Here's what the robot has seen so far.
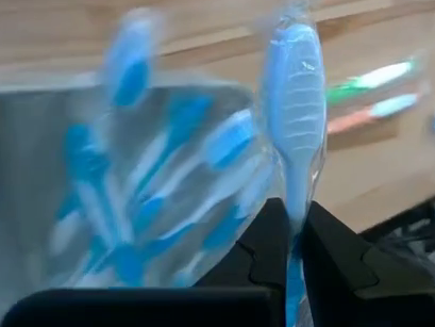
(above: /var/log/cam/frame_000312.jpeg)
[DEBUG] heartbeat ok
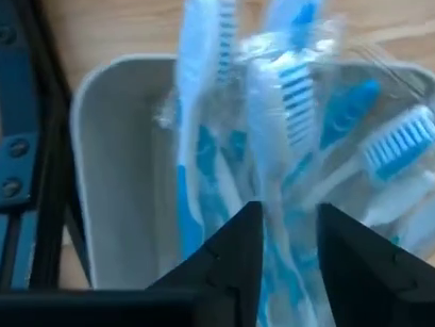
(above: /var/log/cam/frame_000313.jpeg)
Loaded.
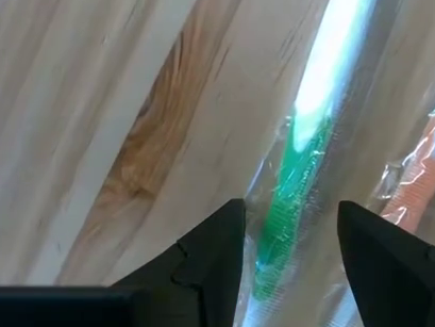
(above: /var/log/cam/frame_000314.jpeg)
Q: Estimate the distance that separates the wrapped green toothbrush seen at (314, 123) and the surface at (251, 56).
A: 28mm.
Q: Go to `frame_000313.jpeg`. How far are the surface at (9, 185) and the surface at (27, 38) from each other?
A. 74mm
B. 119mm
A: A
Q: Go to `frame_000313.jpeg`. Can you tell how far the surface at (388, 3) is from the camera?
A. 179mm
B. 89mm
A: A
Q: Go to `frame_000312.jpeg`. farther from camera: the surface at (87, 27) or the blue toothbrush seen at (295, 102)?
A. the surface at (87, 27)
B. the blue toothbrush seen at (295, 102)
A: A
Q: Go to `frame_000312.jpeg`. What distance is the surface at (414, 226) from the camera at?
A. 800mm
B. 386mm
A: B
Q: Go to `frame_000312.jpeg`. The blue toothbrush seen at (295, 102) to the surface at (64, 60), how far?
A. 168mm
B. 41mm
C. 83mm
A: A
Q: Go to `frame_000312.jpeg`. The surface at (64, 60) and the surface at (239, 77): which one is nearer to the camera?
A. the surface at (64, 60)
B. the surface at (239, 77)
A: A
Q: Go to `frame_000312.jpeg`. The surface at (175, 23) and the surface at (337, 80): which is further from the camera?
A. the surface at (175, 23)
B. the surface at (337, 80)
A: B
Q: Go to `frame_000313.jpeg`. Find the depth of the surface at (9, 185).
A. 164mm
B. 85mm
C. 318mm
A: A
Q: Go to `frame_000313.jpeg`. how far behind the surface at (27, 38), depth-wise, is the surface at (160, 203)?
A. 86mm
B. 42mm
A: B
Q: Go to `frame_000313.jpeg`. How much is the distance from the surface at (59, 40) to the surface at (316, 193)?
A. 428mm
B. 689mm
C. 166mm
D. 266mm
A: C
